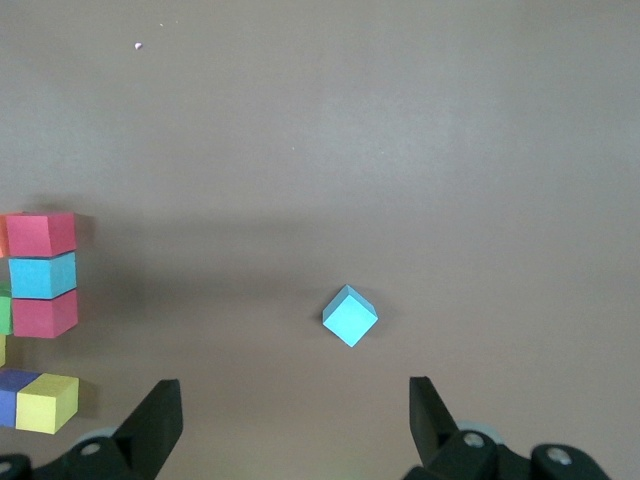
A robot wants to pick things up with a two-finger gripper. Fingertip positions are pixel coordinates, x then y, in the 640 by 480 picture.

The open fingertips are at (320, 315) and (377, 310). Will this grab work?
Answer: Yes

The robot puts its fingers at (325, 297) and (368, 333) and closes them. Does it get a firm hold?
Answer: Yes

